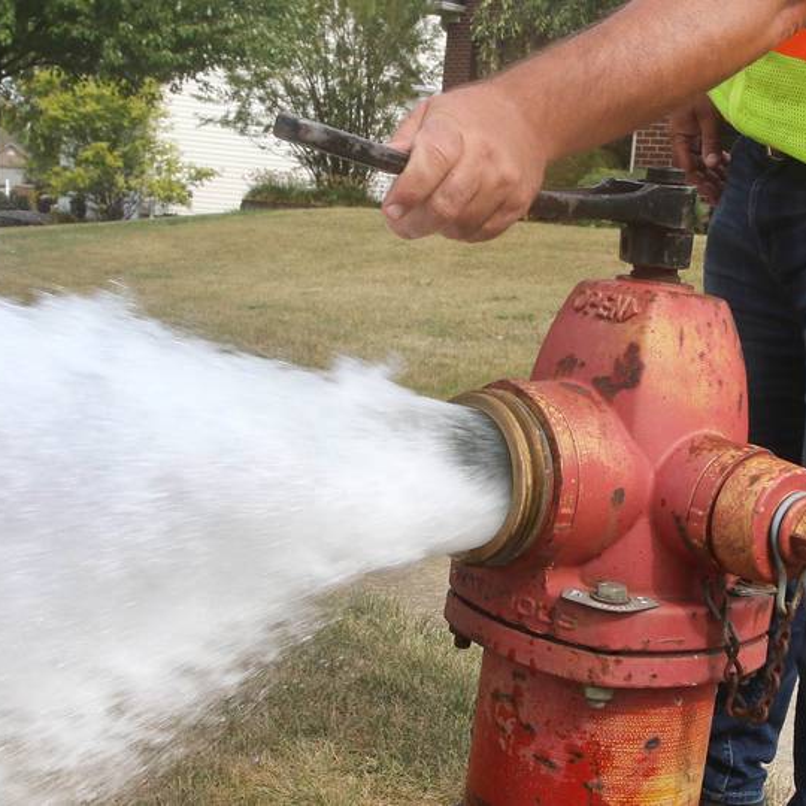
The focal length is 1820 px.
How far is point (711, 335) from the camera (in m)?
1.487
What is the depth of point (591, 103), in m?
1.427
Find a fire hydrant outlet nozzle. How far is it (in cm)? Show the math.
Location: (521, 475)
Edge pixels: (514, 394), (515, 557)
Size in pixels = √((515 − 514)² + (557 − 394)²) = 163 px
Actual size ≈ 13.0 cm
Distance from the camera = focal length × actual size / size in pixels = 1820 × 13.0 / 163 = 145.2 cm
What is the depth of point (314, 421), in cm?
144.0
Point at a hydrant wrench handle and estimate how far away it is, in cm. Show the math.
Location: (542, 208)
Edge pixels: (273, 130), (694, 220)
Size in pixels = √((694 − 273)² + (220 − 130)²) = 431 px
Actual size ≈ 35.1 cm
Distance from the camera = focal length × actual size / size in pixels = 1820 × 35.1 / 431 = 148.2 cm
